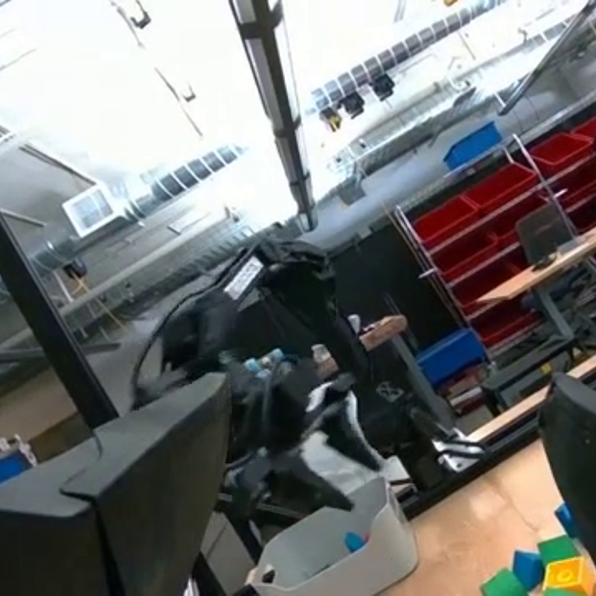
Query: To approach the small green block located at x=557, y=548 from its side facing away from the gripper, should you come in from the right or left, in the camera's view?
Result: right
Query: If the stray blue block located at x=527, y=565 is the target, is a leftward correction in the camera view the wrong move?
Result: yes
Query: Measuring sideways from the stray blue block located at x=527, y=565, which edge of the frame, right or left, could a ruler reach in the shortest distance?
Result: right
